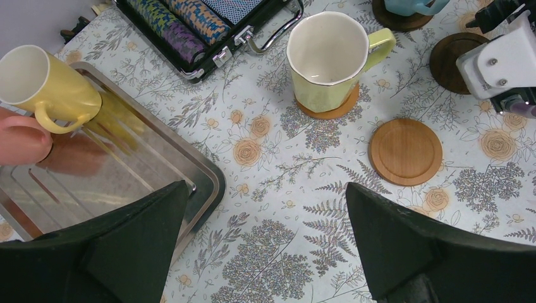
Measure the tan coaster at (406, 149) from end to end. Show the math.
Actual size ≈ 9.1 cm
Edges: (369, 152), (442, 152)
Size in the image = 442 - 369 = 73 px
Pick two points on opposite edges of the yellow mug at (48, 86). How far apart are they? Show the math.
Actual size ≈ 7.3 cm
Edges: (33, 111), (63, 62)
Size in the image = sqrt((63 - 33)^2 + (111 - 62)^2) = 57 px
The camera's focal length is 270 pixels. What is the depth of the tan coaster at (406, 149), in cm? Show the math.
Distance = focal length * actual size / size in the image = 270 * 9.1 / 73 = 33.7 cm
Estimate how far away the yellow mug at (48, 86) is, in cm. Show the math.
Distance = focal length * actual size / size in the image = 270 * 7.3 / 57 = 34.6 cm
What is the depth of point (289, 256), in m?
0.351
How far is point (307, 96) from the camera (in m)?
0.306
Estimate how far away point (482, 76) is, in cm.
23.1
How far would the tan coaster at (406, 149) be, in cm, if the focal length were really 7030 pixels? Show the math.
Distance = focal length * actual size / size in the image = 7030 * 9.1 / 73 = 876.3 cm
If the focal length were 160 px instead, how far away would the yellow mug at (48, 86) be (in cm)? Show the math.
Distance = focal length * actual size / size in the image = 160 * 7.3 / 57 = 20.5 cm
